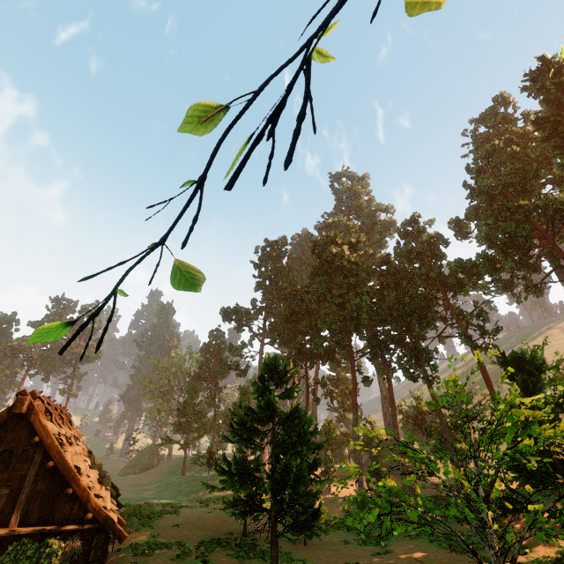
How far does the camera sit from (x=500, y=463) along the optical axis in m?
5.45

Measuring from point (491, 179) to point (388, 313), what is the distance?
1648 cm

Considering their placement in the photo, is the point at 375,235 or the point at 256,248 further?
the point at 375,235

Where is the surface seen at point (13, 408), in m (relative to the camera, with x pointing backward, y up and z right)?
(-10.42, -4.67, -9.92)

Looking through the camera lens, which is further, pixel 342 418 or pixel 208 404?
pixel 342 418

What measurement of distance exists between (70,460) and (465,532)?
2138 cm

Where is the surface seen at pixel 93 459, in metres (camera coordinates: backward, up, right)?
(-17.61, -11.09, -11.75)

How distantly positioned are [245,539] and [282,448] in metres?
13.4

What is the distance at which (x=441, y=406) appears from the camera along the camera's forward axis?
27.4 ft

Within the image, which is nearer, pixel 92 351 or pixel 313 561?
pixel 313 561

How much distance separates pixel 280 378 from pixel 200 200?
38.3 ft

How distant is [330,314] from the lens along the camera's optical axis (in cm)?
3578

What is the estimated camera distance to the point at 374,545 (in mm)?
18328

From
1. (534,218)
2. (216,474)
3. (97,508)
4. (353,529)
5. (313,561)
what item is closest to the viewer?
(97,508)

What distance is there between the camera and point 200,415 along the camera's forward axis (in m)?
48.4

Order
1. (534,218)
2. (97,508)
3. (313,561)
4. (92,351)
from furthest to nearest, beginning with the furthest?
(92,351) → (534,218) → (313,561) → (97,508)

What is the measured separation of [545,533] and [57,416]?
19.4 m

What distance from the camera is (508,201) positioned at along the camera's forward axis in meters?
25.5

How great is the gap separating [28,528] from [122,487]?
3935 centimetres

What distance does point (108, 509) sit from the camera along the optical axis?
1109 cm

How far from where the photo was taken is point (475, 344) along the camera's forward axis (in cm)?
2627

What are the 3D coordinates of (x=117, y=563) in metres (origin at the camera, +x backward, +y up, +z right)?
(-16.08, -16.05, -9.37)

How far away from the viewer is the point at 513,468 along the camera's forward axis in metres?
10.4
